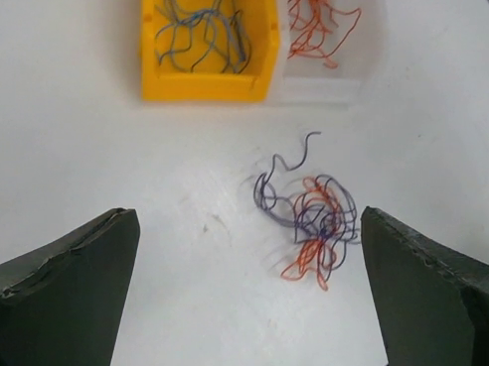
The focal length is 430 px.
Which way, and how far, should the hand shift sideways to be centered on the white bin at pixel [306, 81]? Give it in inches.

Right by 2.1 in

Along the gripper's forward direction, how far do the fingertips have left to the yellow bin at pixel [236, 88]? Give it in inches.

9.4 in

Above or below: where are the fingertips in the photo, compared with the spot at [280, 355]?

Above

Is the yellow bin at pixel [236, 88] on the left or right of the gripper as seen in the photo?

Left

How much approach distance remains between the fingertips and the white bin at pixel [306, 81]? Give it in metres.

0.258 m

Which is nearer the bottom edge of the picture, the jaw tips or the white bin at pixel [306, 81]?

The jaw tips

